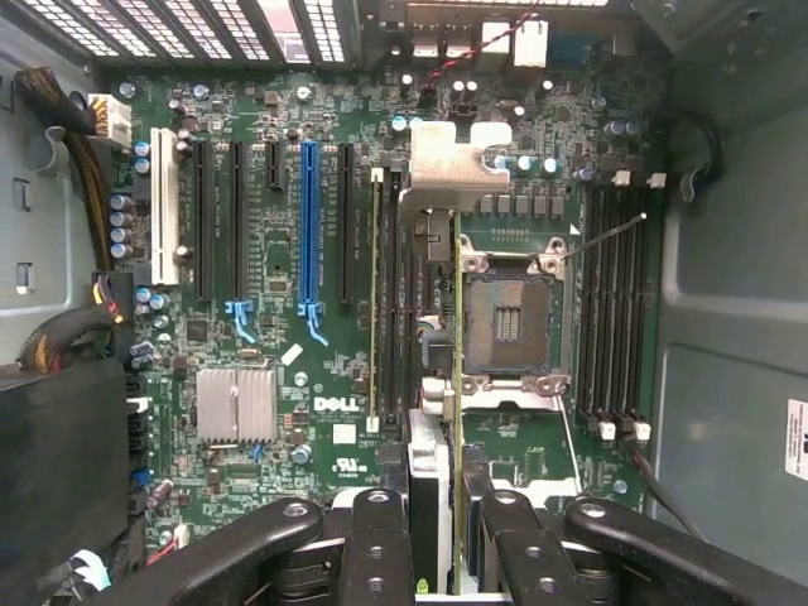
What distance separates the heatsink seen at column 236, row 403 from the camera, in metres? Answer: About 0.288 metres from the camera.
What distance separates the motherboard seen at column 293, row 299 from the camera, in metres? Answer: About 0.292 metres from the camera.
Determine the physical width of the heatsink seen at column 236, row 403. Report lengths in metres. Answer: I'd put it at 0.045 metres.
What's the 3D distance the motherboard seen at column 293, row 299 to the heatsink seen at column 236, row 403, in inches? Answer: That's roughly 2.7 inches.
